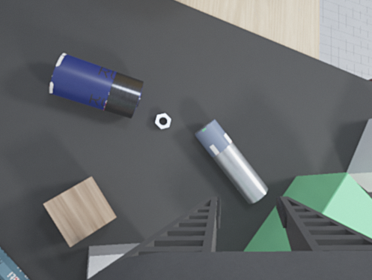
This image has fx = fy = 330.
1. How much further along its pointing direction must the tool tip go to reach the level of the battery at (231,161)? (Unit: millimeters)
~73 mm
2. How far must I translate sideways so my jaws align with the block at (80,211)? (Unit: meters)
0.091 m to the left
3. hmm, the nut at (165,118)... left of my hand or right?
Left
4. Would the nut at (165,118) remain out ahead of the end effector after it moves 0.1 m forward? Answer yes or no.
No
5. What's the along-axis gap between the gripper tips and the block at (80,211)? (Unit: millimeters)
~20 mm
